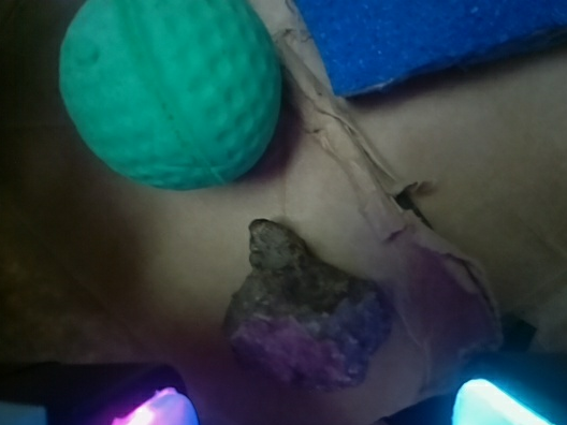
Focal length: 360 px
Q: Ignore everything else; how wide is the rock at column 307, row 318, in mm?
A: About 31 mm.
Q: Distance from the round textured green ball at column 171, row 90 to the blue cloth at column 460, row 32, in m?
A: I'd say 0.05 m.
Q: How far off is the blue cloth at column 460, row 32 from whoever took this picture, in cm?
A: It's 6 cm away.
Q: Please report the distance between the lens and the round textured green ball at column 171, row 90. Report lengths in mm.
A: I'd say 52 mm.
